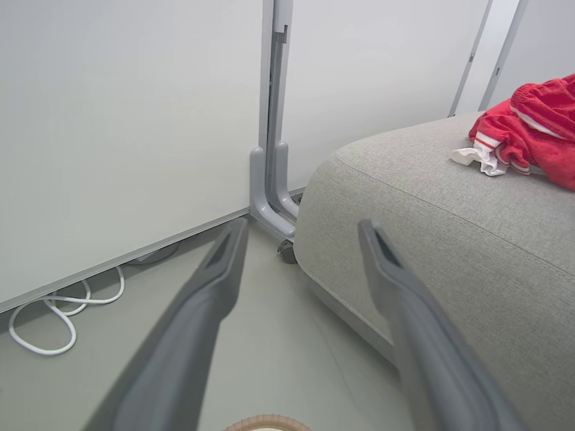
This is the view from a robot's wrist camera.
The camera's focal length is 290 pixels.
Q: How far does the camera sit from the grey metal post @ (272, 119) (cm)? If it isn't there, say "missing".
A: 70.5cm
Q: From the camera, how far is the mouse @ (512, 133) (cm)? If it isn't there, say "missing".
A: missing
